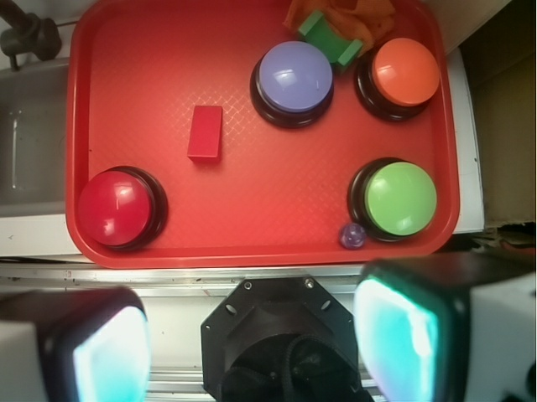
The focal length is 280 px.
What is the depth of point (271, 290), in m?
0.267
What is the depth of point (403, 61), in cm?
26.2
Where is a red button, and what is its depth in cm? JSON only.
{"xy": [117, 208], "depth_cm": 25.6}
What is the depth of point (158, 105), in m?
0.290
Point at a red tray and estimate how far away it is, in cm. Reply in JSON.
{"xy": [152, 75], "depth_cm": 29.2}
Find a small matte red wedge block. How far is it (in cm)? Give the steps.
Pixel: (205, 132)
Endpoints: (190, 133), (221, 134)
Span in pixels = √((221 - 190)² + (134 - 133)²) = 31 px
Physical span ≈ 3.1 cm
Distance = focal length × physical span / span in pixels = 280 × 3.1 / 31 = 28.0 cm
